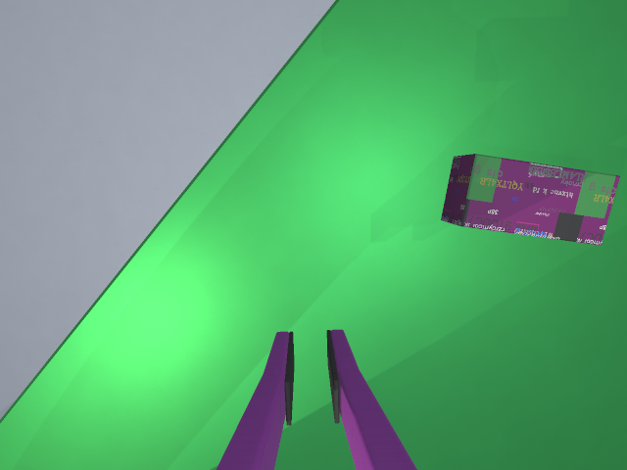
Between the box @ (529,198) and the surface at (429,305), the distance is 3.4 in.
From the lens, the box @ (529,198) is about 7.4 in away.
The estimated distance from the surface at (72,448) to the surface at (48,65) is 45.2 in.
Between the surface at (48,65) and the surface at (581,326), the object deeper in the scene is the surface at (48,65).
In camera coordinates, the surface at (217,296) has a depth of 8.5 in.
